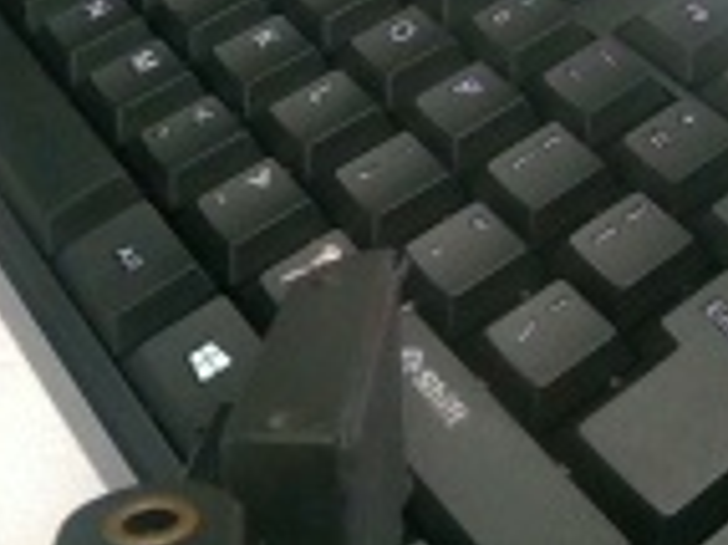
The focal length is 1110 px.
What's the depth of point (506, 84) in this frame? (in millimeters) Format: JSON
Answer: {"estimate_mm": 177}
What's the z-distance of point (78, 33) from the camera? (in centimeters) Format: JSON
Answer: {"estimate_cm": 20.2}
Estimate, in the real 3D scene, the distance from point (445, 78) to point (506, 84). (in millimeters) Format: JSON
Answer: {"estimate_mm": 12}
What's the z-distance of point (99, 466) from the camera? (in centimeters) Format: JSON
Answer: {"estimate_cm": 16.8}
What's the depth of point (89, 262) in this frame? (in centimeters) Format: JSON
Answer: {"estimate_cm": 16.9}
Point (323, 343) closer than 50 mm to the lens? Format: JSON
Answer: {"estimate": false}
